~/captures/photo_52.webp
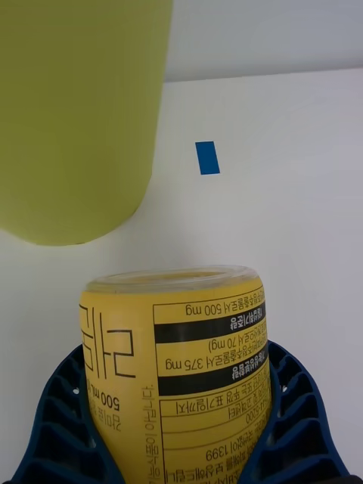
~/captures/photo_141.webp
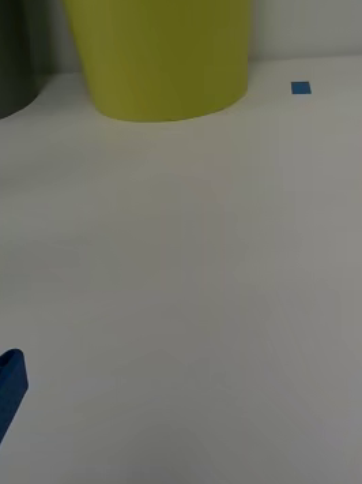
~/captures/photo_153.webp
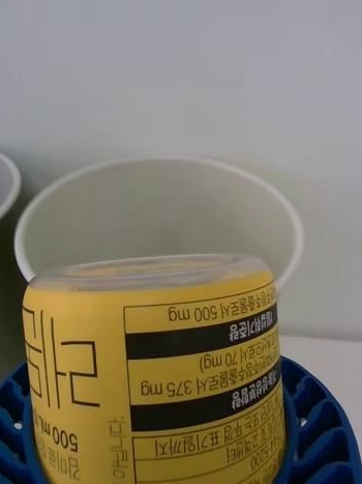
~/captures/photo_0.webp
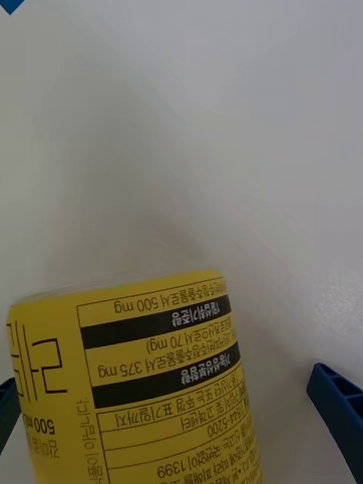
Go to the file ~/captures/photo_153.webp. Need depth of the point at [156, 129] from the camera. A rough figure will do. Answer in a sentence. I'd estimate 35 cm.
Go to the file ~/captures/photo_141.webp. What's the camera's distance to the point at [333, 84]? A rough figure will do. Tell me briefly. About 52 cm from the camera.
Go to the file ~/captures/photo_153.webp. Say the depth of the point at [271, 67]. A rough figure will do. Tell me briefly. Somewhere near 32 cm.
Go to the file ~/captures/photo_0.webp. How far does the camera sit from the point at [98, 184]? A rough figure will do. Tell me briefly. 15 cm, roughly.
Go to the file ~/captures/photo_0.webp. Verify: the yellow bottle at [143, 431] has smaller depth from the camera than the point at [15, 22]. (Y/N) Y
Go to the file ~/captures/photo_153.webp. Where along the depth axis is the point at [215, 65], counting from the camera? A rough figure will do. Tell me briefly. 32 cm, roughly.
